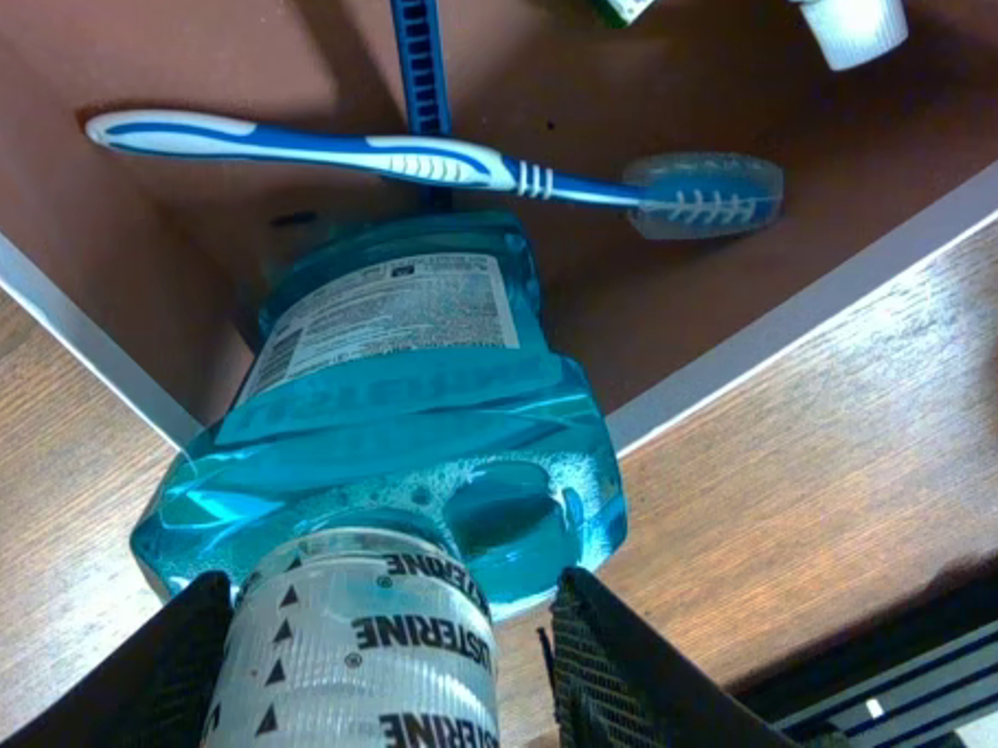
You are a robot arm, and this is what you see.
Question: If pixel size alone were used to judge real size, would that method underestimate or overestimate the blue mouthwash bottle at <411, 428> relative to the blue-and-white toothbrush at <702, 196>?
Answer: Overestimate.

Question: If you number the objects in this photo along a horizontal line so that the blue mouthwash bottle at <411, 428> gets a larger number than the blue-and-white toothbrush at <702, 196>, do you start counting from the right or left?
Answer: Right.

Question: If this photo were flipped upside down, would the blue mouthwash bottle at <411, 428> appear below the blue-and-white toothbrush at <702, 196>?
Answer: No.

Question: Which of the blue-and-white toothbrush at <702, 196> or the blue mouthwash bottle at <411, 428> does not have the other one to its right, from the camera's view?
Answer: The blue-and-white toothbrush.

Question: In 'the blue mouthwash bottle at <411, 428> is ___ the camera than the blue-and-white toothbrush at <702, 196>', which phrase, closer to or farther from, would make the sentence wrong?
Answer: Farther from.

